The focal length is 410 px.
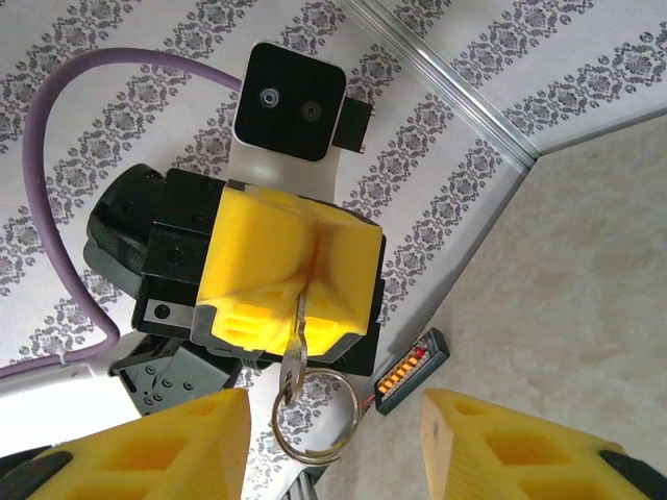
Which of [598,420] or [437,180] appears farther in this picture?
[437,180]

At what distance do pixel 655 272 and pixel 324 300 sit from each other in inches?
16.67

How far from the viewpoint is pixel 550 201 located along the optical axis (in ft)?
2.064

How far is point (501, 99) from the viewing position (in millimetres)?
733

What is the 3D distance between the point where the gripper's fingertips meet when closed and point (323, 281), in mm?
29

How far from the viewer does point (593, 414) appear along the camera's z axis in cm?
34.8

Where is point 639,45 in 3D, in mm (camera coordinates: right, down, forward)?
(375, -257, 498)

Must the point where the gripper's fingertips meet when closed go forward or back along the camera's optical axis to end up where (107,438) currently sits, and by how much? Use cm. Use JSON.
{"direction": "back", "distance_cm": 2.5}

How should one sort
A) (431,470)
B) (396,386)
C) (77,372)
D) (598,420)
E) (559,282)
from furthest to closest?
(396,386) → (559,282) → (598,420) → (77,372) → (431,470)

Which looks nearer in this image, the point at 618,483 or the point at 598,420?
the point at 618,483

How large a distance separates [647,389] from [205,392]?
0.339 metres

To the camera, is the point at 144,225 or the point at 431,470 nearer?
the point at 431,470

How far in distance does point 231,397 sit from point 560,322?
45.9 cm

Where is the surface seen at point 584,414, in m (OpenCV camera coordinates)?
(0.219, 0.140, 0.355)

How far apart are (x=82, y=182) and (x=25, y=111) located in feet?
0.454

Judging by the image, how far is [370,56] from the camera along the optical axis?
0.751 metres

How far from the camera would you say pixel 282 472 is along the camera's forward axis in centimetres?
73.4

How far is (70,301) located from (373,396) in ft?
1.714

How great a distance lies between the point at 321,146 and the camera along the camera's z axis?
0.181 meters

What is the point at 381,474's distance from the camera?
538 millimetres

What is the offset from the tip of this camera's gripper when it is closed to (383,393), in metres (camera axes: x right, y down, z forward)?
(0.076, 0.182, 0.547)

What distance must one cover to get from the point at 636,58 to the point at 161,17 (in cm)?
70.7

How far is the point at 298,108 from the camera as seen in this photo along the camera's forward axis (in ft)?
0.572

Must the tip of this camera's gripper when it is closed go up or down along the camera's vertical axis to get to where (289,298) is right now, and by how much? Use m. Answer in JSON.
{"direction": "up", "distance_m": 0.025}

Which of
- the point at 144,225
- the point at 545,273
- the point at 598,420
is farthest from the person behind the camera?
the point at 545,273

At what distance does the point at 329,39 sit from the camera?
2.410ft

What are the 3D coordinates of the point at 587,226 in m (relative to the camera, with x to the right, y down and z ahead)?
(0.322, -0.035, 0.517)
